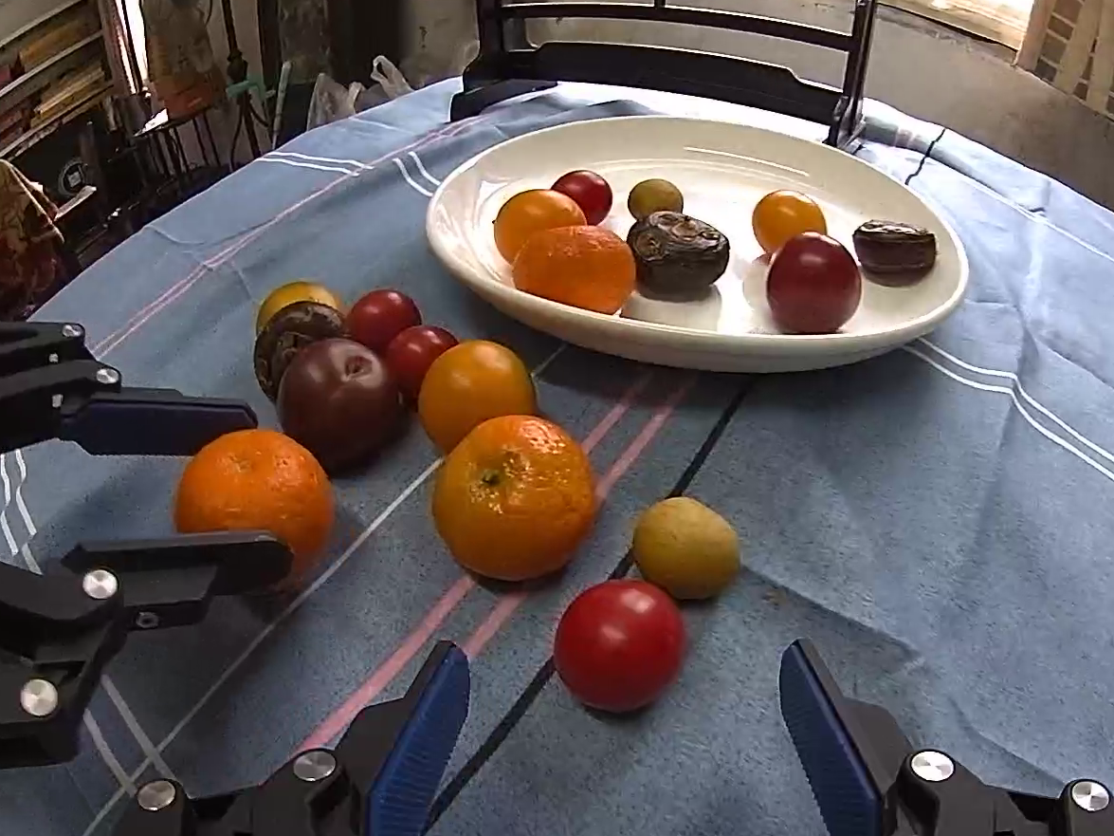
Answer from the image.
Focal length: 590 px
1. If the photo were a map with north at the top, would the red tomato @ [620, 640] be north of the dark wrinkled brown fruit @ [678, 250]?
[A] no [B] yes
A
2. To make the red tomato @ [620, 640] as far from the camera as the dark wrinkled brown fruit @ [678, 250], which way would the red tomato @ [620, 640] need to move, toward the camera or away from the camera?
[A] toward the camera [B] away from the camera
B
